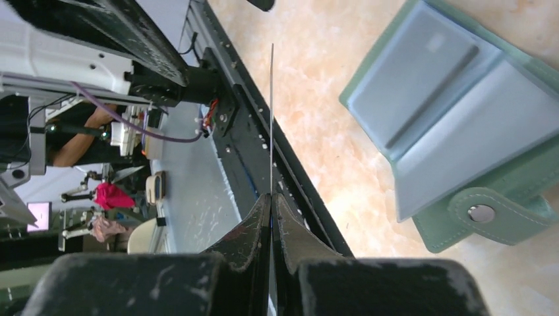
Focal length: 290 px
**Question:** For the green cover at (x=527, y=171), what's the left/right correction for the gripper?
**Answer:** Just about 12.7 centimetres to the right.

